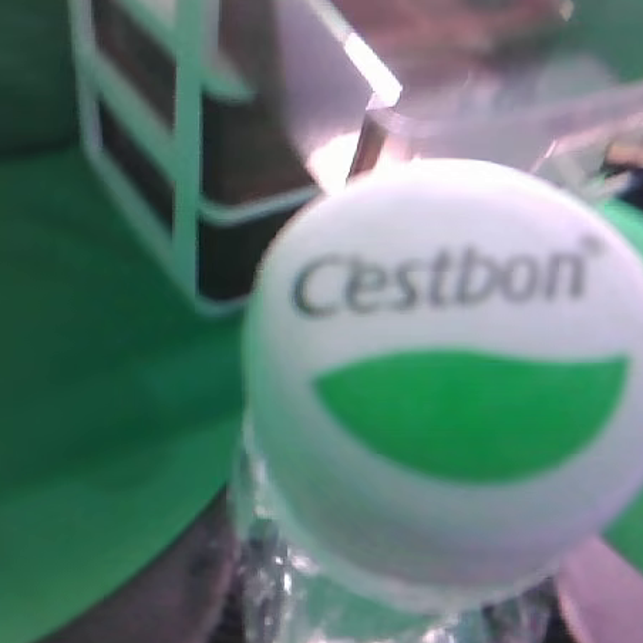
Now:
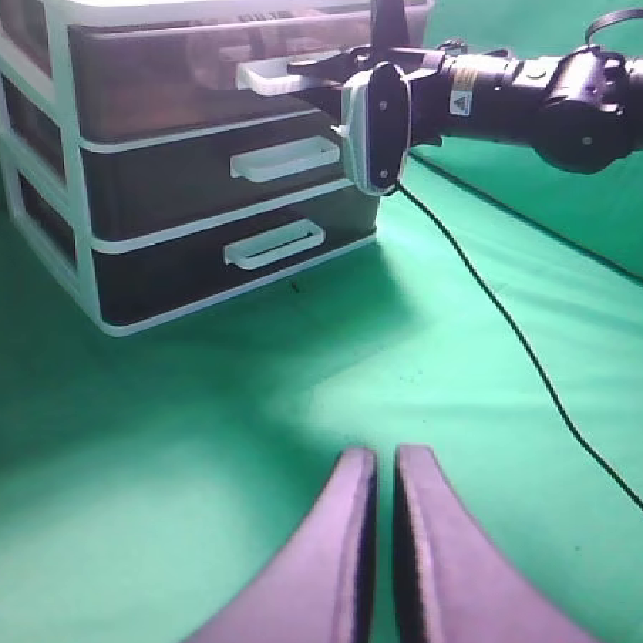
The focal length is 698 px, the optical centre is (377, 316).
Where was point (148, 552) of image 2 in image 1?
hidden
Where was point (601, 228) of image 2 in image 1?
out of view
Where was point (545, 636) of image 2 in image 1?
on the gripper
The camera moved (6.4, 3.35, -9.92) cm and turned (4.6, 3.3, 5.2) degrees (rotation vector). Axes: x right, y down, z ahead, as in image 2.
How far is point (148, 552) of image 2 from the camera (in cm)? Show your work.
In image 1: hidden, so can't triangulate
Depth: about 49.0 cm
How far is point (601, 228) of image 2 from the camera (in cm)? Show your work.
In image 1: out of view, so can't triangulate
Depth: about 85.4 cm
